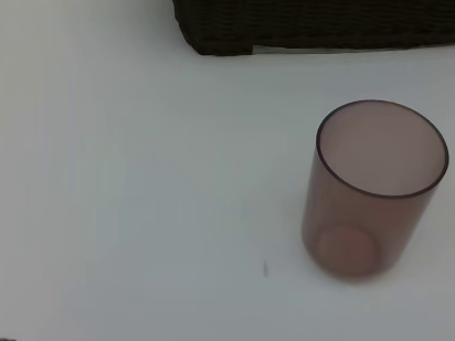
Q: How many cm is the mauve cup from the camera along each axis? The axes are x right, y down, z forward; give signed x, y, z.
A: 9.3, -2.2, 38.9
